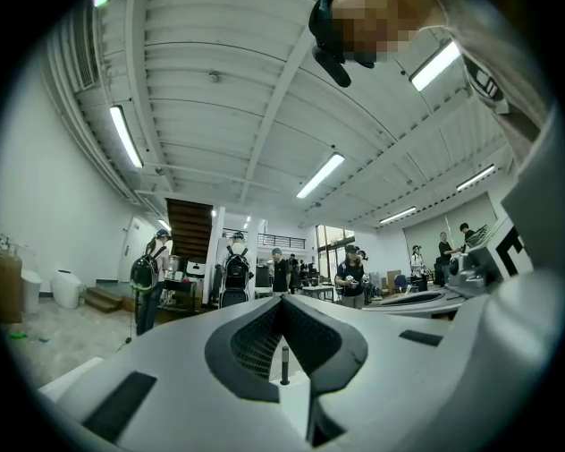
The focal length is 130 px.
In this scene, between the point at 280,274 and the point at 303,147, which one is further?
the point at 280,274

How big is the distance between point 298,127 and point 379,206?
132.13 inches

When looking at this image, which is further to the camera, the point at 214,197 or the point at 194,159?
the point at 214,197

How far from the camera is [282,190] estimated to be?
286.4 cm

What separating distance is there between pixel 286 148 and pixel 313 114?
65.0cm

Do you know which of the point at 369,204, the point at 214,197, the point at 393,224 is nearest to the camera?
the point at 214,197

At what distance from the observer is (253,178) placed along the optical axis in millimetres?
2574

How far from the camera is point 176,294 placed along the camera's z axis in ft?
6.92

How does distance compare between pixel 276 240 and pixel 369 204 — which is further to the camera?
pixel 276 240

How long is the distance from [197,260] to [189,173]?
2159 millimetres

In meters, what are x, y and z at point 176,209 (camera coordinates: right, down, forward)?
(-2.800, -0.422, 3.032)

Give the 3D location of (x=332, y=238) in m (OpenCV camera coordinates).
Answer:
(2.296, 0.583, 6.011)

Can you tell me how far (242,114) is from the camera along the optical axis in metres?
1.36

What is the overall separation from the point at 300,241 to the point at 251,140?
15.479ft

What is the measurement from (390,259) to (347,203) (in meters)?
3.40

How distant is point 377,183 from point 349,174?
2.635ft

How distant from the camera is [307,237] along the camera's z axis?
5.97m

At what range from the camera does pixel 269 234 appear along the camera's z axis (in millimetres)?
5719

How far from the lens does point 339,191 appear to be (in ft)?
8.91

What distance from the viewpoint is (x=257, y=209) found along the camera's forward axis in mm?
3287

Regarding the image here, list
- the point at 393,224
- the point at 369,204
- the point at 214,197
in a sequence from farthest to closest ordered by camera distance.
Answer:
1. the point at 393,224
2. the point at 369,204
3. the point at 214,197

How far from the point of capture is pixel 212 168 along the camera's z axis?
225.1 centimetres

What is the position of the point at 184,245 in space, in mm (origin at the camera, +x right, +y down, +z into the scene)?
(-3124, 632, 3753)
